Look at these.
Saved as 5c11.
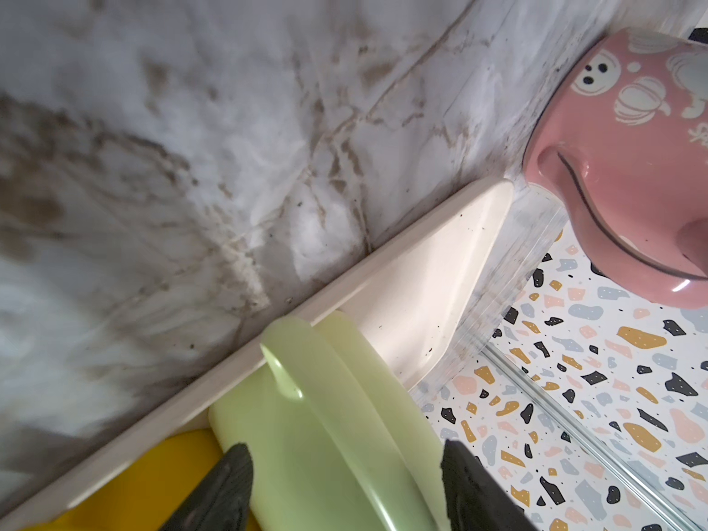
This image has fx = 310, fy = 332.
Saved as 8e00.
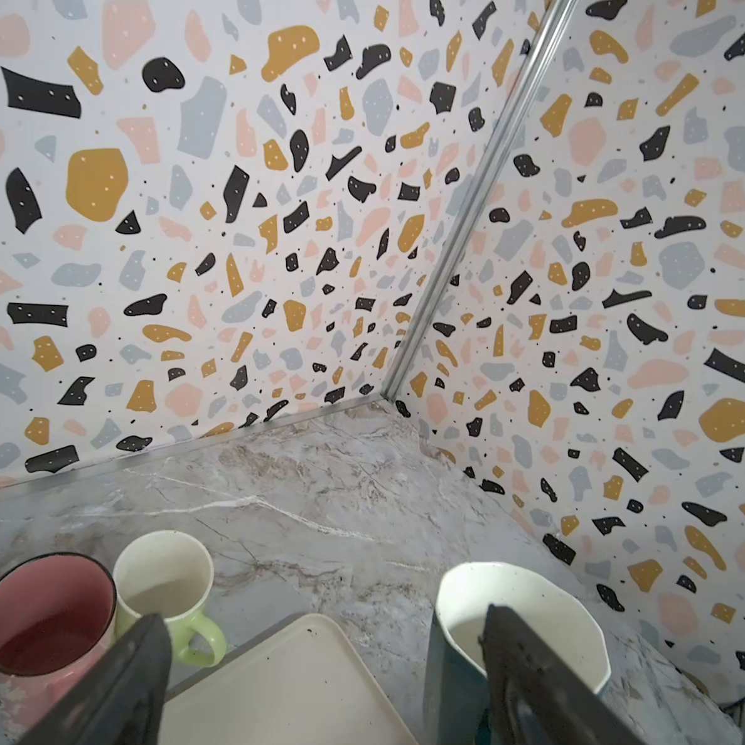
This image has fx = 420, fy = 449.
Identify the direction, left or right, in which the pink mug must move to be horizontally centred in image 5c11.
Left.
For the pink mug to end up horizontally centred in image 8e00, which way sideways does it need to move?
Right.
